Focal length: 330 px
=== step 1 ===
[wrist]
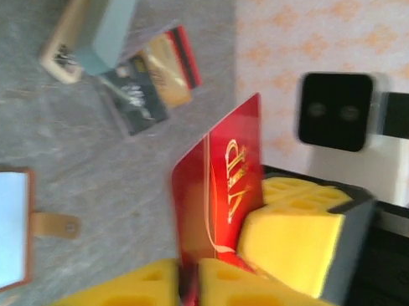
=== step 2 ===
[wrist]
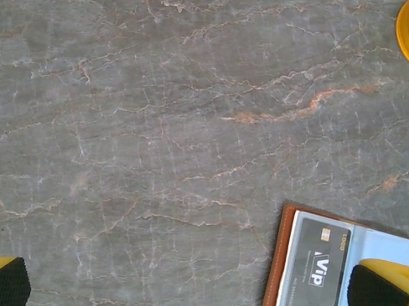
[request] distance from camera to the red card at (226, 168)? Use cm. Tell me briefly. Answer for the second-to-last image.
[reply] It's 10.1 cm away.
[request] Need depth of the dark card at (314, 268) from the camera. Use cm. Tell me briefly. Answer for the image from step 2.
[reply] 31.0 cm.
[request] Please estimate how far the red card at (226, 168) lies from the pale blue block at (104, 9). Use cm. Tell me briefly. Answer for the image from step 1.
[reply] Close to 25.7 cm.
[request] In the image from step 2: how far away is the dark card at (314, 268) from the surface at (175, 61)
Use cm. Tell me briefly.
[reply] Around 23.3 cm.
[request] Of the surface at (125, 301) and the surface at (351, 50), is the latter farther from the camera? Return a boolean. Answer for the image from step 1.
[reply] true
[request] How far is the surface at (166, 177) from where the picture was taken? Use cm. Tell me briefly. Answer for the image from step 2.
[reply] That's 29.9 cm.
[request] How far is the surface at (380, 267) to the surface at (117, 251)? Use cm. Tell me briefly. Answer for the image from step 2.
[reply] Close to 24.1 cm.
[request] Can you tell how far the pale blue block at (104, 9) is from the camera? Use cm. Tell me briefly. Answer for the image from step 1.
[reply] Maybe 29.5 cm.
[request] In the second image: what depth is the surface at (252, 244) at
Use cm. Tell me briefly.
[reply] Around 31.1 cm.
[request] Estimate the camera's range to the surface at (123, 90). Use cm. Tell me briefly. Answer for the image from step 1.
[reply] It's about 37.3 cm away.
